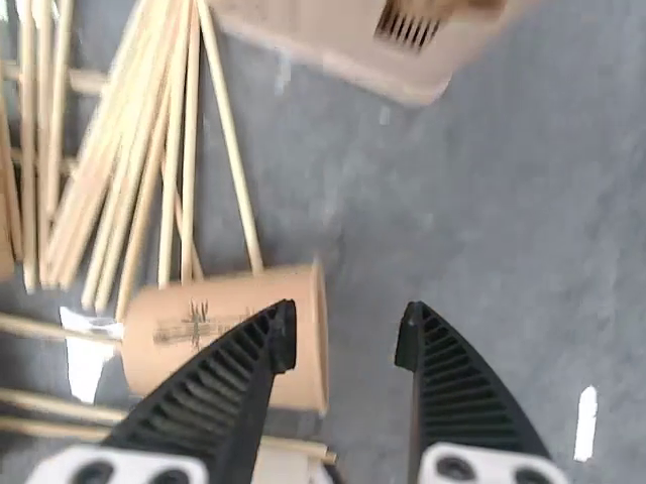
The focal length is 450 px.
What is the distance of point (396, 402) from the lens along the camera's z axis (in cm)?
27.4

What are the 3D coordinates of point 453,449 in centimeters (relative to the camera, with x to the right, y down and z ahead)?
(2.0, 3.5, 7.7)

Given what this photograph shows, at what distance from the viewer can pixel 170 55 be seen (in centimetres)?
24.8

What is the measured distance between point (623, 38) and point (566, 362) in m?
0.195

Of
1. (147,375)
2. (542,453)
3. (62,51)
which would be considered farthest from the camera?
(62,51)

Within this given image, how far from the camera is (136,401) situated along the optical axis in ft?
0.868

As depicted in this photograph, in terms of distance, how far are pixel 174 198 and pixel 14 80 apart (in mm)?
107

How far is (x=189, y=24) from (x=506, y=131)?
0.614ft

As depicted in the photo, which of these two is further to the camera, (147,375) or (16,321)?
(16,321)

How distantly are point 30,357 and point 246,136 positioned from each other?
17.4 cm

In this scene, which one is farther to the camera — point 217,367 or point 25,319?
point 25,319

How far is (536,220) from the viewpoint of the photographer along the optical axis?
270mm

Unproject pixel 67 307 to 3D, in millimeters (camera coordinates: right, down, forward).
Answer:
(-149, 36, 256)

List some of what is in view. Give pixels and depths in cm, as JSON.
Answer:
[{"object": "side-lying cup", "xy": [227, 300], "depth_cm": 20.8}]

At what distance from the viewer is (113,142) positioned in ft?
0.810

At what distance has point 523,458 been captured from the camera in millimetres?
76

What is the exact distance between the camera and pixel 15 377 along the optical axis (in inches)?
10.14

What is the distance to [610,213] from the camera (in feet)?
0.895
